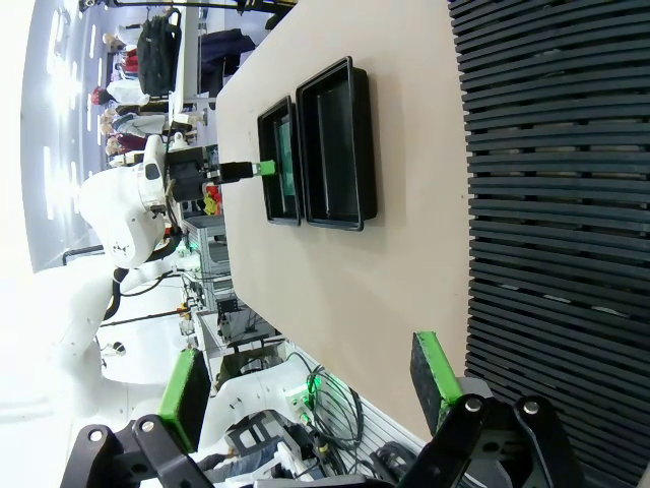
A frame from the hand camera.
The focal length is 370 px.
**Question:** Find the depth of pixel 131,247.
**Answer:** The depth is 53 cm.

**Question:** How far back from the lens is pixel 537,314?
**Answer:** Looks like 22 cm.

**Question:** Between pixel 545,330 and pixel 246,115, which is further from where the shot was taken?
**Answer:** Pixel 246,115 is more distant.

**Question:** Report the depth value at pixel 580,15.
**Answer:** Estimated at 15 cm.

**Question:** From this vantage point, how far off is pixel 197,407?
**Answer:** Estimated at 12 cm.

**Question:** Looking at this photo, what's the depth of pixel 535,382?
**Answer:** 23 cm or so.

